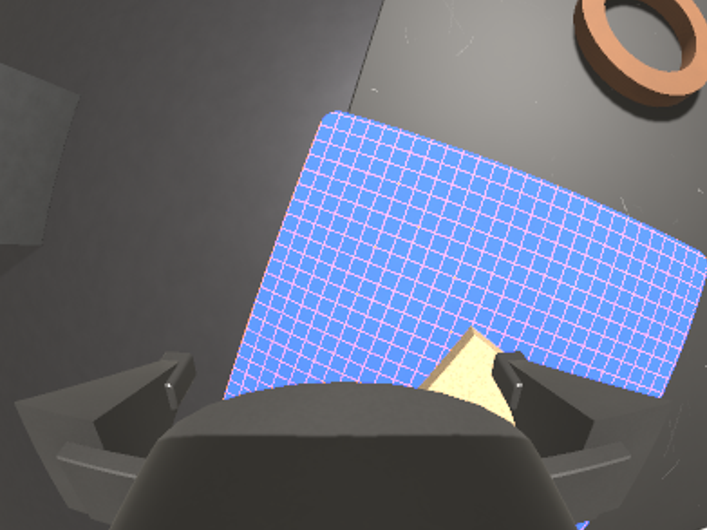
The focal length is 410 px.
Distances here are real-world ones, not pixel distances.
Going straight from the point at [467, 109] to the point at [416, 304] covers 13.0 centimetres.
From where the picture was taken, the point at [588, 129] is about 22.6 centimetres away.
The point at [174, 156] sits 103.0 centimetres from the camera.
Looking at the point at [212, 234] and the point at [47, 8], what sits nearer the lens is the point at [212, 234].
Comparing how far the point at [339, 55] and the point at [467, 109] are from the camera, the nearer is the point at [467, 109].
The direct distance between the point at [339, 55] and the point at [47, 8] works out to 154.1 centimetres.
